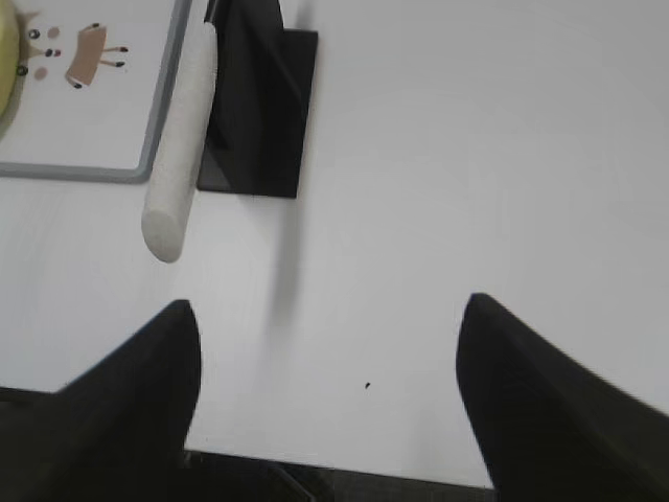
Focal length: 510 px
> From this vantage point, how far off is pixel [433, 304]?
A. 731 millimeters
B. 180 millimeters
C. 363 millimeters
C
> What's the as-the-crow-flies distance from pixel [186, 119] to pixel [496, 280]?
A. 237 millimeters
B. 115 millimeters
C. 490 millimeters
A
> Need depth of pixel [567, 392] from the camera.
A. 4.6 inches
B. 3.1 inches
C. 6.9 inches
B
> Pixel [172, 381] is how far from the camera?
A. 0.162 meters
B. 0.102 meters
B
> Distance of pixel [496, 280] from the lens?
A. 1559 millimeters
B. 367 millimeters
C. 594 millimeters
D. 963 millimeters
B
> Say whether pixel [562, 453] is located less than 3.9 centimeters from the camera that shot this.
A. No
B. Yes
A
